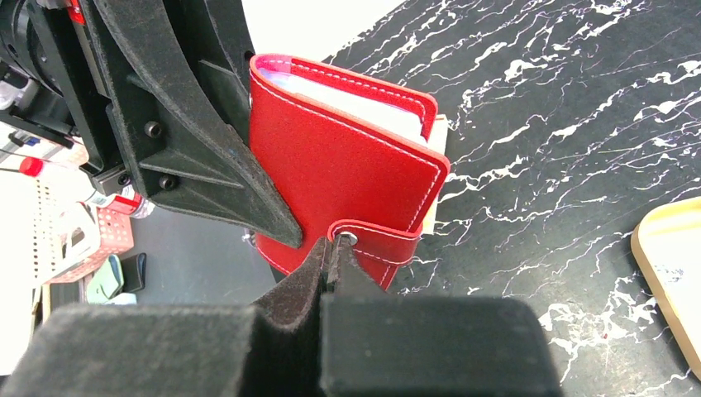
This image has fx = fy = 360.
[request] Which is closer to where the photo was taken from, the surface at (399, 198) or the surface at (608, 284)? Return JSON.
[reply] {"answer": "surface at (399, 198)"}
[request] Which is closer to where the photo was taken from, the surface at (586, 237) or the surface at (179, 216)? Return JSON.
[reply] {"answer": "surface at (586, 237)"}
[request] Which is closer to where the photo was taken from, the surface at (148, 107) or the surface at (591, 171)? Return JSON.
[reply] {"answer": "surface at (148, 107)"}
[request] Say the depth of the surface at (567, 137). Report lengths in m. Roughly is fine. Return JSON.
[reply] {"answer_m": 0.47}
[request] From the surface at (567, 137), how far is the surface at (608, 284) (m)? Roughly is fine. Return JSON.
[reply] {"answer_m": 0.19}
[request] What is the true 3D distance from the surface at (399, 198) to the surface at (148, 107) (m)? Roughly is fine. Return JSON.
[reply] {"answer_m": 0.11}
